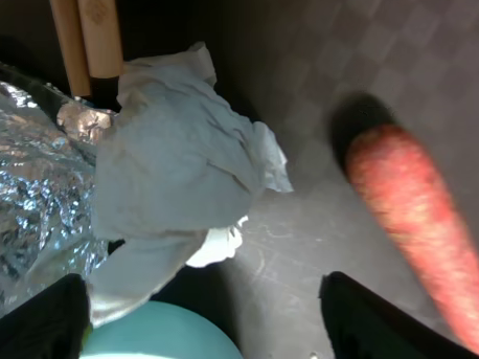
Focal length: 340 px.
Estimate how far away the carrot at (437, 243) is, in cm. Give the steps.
True size ≈ 2.4 cm
Edges: (410, 263), (465, 225)
Size in the image = √((465 − 410)² + (263 − 225)²) = 67 px
Distance from the camera = focal length × true size / size in the image = 340 × 2.4 / 67 = 12.2 cm
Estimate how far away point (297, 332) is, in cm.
15.8
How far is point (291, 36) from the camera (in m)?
0.128
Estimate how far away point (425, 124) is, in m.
0.138
